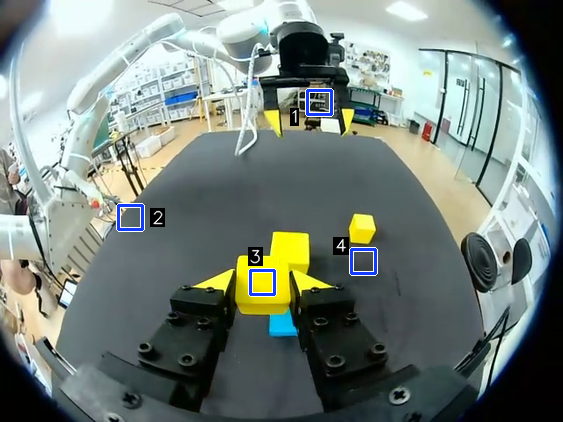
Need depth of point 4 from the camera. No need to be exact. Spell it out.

Two hundred nineteen millimetres

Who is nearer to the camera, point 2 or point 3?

Point 3

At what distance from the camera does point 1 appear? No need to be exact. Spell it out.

Three thousand one hundred five millimetres

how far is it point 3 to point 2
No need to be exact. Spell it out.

Three hundred forty-seven millimetres

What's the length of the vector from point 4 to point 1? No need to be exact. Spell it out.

Three thousand six hundred thirty-three millimetres

